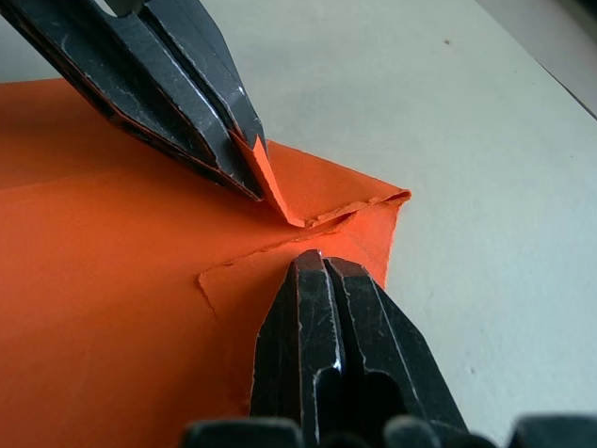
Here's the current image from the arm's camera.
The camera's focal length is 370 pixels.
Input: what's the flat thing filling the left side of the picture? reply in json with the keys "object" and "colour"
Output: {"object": "thin sheet, looks like paper", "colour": "orange"}
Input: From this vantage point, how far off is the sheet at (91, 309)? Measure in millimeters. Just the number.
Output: 87
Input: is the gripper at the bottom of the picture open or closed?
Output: closed, or very nearly
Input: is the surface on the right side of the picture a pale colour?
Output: yes, it's a pale greyish white.
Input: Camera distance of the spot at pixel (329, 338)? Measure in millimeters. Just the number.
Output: 62
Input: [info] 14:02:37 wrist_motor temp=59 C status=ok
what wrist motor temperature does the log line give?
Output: 59 C
